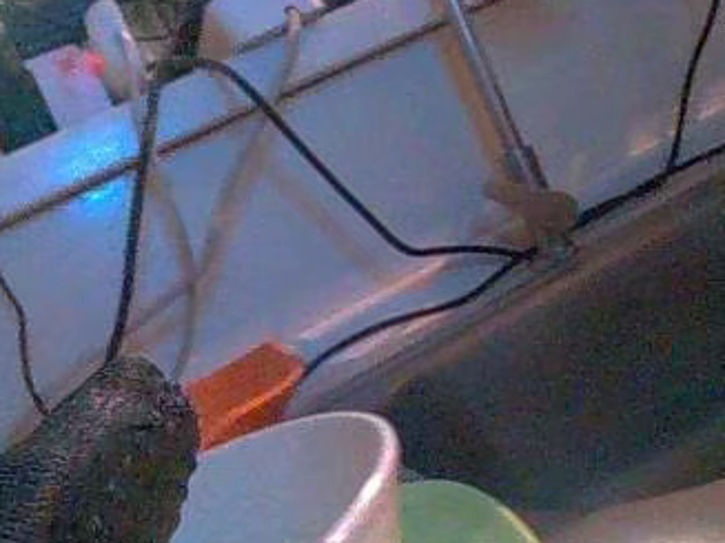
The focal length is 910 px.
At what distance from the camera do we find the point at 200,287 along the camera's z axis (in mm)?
625

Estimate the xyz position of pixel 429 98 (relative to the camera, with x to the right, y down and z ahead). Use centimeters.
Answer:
(4.9, -12.7, 67.5)

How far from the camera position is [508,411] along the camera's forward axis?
0.59 m

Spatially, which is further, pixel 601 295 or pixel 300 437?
pixel 601 295

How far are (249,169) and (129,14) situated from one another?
0.14 meters

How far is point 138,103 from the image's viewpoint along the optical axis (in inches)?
23.82

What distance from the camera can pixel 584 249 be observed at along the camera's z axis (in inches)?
26.00

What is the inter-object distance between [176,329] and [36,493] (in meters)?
0.56

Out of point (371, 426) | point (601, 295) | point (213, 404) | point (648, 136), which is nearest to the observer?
point (371, 426)

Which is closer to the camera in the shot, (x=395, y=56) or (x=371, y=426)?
(x=371, y=426)

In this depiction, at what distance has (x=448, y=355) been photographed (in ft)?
1.91

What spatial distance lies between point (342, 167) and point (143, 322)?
0.18 meters

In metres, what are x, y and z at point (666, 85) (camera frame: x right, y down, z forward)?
(0.253, -0.154, 0.750)

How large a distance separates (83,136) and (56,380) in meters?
0.16

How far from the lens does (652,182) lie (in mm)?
735

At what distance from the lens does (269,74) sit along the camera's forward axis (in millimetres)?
624

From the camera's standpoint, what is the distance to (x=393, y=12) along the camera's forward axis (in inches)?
25.84

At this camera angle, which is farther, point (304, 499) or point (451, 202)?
point (451, 202)

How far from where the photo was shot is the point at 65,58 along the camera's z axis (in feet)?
2.15

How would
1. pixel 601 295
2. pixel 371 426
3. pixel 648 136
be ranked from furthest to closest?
pixel 648 136 → pixel 601 295 → pixel 371 426

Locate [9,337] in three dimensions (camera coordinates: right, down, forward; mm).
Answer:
(-227, 44, 582)

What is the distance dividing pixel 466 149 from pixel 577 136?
0.342 feet

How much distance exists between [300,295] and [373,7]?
0.21 m
